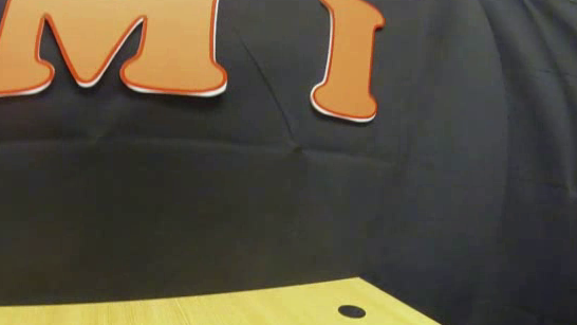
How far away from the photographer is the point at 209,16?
0.481 m

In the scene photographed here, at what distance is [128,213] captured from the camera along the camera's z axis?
476mm

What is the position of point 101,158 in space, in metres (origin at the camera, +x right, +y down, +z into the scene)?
(-0.264, -0.019, 0.438)

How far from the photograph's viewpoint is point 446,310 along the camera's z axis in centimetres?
91.9

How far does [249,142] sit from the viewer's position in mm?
557

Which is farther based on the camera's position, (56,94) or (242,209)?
(242,209)

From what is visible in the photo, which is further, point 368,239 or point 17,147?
point 368,239

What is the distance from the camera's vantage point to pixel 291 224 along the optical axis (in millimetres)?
630

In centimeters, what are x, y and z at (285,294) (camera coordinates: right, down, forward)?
(0.3, 29.3, 62.6)

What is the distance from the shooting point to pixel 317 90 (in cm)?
60.3

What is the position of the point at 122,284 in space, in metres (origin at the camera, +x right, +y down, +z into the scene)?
(-0.277, 0.226, 0.481)

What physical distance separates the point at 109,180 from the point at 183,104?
0.172 metres

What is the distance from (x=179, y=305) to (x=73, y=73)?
46.5 cm

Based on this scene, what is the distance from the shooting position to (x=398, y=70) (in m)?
0.696

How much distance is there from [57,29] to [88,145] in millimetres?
212

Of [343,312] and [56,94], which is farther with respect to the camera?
[343,312]

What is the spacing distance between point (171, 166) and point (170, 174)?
0.013 metres

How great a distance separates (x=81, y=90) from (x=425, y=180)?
736mm

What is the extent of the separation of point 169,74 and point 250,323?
1.526ft

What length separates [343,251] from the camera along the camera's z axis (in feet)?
2.337

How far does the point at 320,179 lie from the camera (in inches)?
25.33
